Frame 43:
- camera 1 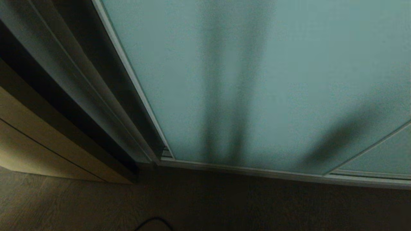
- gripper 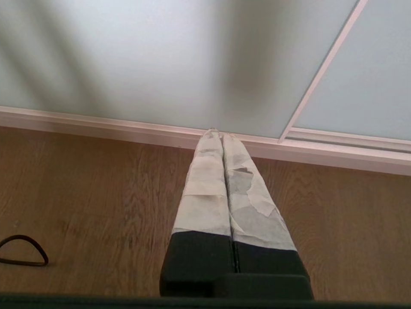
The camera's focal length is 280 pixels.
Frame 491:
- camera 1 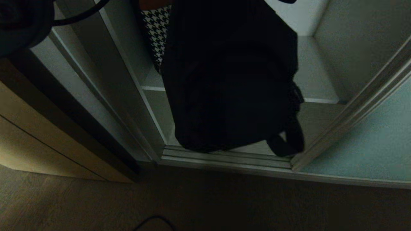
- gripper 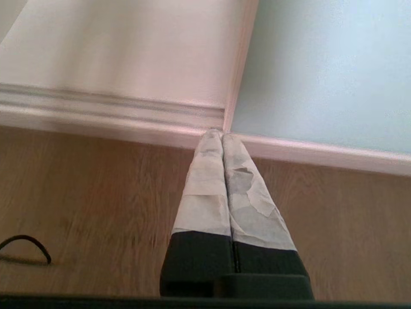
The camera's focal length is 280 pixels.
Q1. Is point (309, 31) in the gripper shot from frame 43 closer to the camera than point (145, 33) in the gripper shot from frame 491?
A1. Yes

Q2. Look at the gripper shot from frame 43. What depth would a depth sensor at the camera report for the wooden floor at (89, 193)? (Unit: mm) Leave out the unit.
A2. 691

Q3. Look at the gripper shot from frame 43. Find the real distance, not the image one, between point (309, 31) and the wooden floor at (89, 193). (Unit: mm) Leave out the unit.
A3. 602

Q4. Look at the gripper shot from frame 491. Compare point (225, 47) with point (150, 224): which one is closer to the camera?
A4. point (150, 224)

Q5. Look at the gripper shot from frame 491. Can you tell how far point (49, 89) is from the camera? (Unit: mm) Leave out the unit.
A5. 750

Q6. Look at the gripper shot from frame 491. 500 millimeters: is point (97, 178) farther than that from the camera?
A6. Yes

